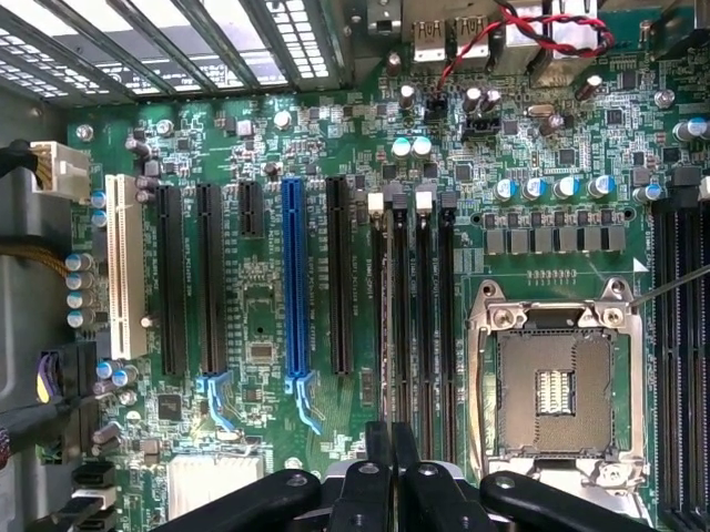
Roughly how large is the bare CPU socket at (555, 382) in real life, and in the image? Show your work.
Actual size ≈ 5.7 cm
Endpoints: (555, 330), (555, 456)
Size in the image = 456 - 330 = 126 px
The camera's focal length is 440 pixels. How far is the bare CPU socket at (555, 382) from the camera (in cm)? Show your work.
Distance from the camera = focal length × actual size / size in the image = 440 × 5.7 / 126 = 19.9 cm
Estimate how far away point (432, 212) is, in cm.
19.9
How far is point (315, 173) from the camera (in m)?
0.206
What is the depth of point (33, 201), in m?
0.204
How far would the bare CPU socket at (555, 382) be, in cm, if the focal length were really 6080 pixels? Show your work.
Distance from the camera = focal length × actual size / size in the image = 6080 × 5.7 / 126 = 275.0 cm
